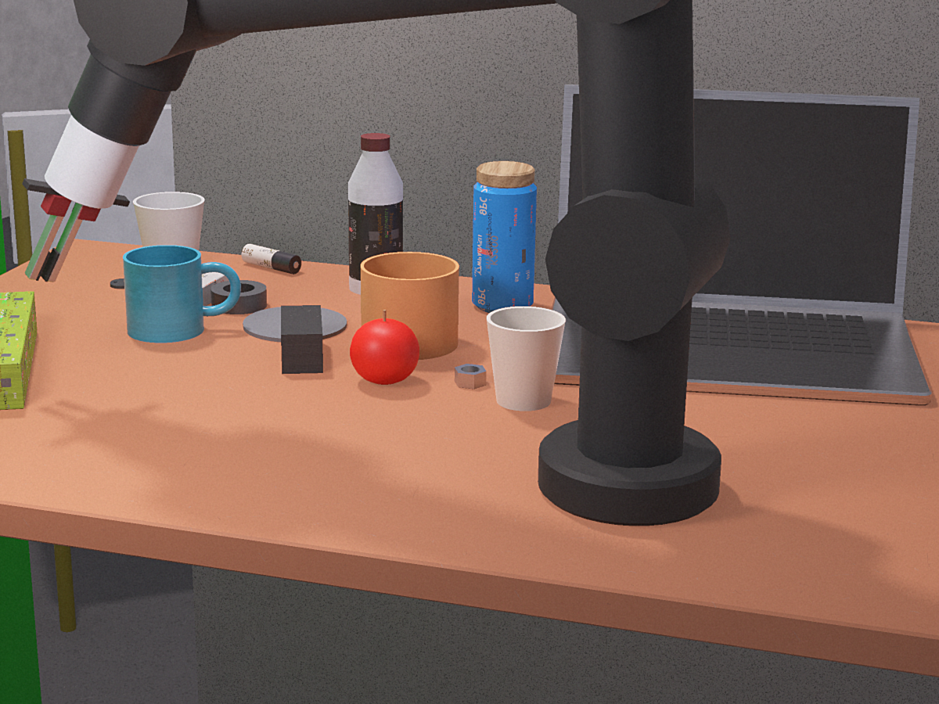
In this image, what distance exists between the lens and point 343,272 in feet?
5.869

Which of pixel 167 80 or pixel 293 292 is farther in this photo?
pixel 293 292

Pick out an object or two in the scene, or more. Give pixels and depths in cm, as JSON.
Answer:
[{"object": "battery", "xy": [271, 259], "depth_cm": 178.2}, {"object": "bottle", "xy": [373, 206], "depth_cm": 167.9}]

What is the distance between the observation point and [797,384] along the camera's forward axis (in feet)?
4.756

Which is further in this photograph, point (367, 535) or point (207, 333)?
point (207, 333)

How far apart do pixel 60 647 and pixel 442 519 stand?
185.4 cm

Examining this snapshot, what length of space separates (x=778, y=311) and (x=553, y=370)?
0.332 m

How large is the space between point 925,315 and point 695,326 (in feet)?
1.582

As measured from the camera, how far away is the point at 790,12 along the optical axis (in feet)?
6.185

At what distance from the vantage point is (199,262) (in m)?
1.569

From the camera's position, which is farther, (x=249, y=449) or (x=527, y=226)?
(x=527, y=226)

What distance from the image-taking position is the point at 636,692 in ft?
7.292

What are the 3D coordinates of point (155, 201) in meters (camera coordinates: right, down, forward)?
(-0.340, -0.163, 1.795)

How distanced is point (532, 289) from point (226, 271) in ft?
1.008

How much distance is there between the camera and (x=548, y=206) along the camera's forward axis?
2.039m

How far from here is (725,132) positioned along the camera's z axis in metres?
1.640

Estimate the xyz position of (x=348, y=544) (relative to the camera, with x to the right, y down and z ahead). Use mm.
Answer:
(-85, 136, 1166)

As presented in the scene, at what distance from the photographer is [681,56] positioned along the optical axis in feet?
3.707
